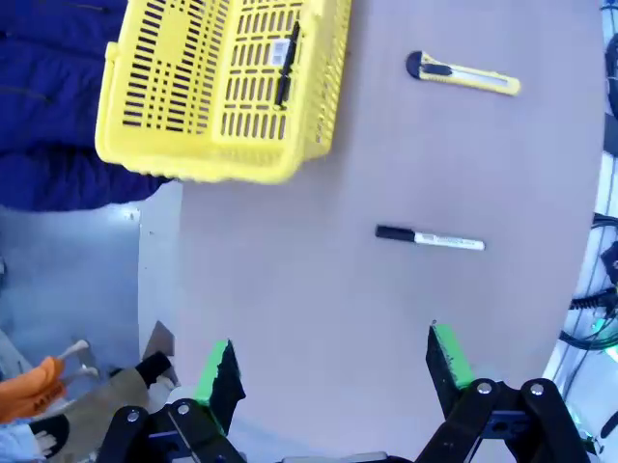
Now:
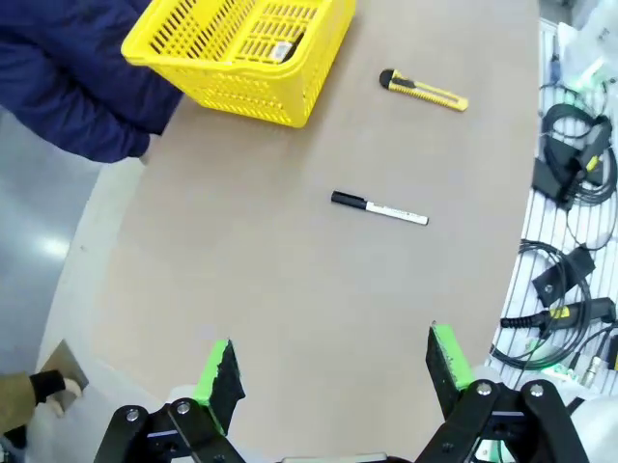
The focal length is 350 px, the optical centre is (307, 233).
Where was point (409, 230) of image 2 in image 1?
[465, 256]
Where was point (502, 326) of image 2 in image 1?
[569, 309]
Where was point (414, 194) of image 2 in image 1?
[467, 214]
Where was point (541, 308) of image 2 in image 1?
[608, 284]
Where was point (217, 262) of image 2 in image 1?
[276, 309]
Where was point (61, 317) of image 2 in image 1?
[150, 302]
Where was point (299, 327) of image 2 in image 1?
[365, 360]
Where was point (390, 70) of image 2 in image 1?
[417, 54]
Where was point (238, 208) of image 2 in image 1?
[283, 254]
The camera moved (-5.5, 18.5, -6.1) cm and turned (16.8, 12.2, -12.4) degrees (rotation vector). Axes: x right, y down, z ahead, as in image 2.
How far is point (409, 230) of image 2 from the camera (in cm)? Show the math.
Same point in image 1: (465, 256)
Lens distortion: too large to triangulate
Depth by eye ≈ 46.5 cm
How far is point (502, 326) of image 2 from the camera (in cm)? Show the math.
Same point in image 1: (569, 309)
Lens distortion: too large to triangulate
Depth by eye ≈ 54.0 cm
